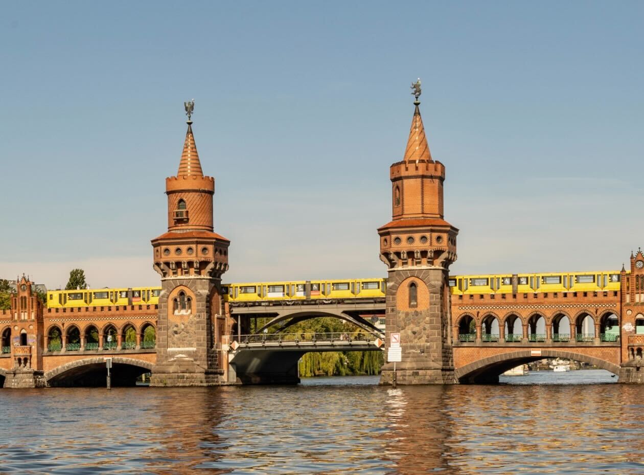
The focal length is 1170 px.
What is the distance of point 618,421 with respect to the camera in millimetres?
56281

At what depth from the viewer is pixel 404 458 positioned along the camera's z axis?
1658 inches

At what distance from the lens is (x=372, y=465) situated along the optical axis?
40500mm

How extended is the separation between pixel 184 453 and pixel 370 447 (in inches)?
288

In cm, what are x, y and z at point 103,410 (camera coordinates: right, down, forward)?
(-1365, 1079, 7338)

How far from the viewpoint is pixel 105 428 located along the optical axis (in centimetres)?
5769

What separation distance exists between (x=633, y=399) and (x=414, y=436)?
28.3m

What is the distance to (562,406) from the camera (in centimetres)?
6900

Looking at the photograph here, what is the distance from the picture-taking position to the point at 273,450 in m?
45.7

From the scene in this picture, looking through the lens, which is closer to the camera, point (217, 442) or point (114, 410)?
point (217, 442)

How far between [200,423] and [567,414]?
19.4m

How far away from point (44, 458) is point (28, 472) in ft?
14.4

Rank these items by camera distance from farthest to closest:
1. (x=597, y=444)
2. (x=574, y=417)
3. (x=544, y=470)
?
(x=574, y=417)
(x=597, y=444)
(x=544, y=470)

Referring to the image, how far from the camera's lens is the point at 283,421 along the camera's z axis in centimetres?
6106

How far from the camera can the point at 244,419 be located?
2456 inches

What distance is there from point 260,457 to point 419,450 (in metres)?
6.07

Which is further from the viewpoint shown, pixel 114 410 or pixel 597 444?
pixel 114 410

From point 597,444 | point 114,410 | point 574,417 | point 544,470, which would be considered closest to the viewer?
point 544,470

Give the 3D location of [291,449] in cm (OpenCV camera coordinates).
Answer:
(-121, 831, 4603)

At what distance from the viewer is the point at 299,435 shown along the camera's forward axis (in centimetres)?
5191

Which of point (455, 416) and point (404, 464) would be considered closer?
point (404, 464)

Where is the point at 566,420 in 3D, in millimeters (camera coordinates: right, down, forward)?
(12098, 9026, 58094)

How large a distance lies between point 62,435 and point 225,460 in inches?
586
